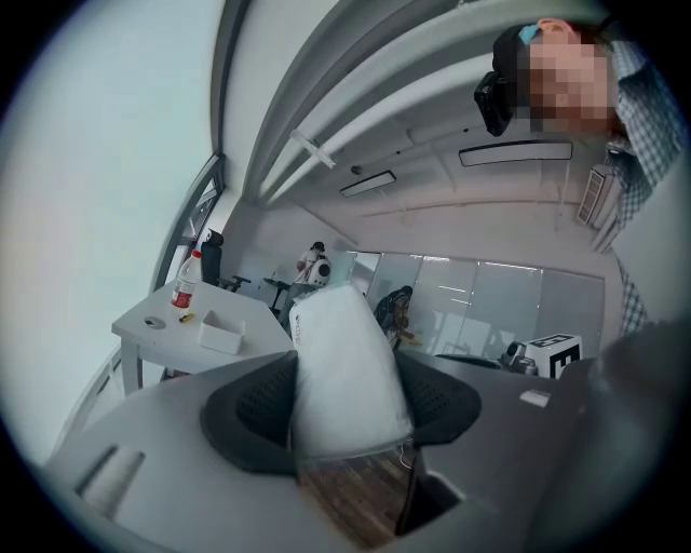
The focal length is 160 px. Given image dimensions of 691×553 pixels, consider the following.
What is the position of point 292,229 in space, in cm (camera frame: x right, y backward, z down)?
(-116.0, -338.5, -99.2)

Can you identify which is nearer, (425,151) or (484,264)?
(425,151)

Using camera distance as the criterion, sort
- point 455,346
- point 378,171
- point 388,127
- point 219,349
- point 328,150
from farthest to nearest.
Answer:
point 378,171 > point 455,346 > point 388,127 > point 328,150 > point 219,349

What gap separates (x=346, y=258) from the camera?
14.429 feet

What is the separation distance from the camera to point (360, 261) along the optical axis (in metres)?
4.438

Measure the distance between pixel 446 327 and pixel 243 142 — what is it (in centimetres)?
338.9

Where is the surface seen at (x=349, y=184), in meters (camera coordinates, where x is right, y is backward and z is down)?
(0.081, -3.166, -1.912)

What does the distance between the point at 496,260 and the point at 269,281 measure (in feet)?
13.344

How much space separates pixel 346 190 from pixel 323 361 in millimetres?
3049

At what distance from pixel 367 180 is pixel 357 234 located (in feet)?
7.540

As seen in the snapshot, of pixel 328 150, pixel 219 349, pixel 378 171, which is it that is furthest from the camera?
pixel 378 171

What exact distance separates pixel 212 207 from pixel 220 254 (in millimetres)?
678

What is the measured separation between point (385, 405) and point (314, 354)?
0.157 feet

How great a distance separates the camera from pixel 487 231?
7.388 ft

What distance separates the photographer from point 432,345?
244.2 cm

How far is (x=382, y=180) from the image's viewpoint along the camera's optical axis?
85.54 inches

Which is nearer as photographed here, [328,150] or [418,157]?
[328,150]

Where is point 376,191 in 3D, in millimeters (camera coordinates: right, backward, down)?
(677, -3323, -1833)

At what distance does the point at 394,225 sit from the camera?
151.18 inches

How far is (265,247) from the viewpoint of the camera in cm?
309.3

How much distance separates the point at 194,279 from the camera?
410 mm

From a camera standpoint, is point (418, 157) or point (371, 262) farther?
point (371, 262)

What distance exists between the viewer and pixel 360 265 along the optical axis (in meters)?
4.396
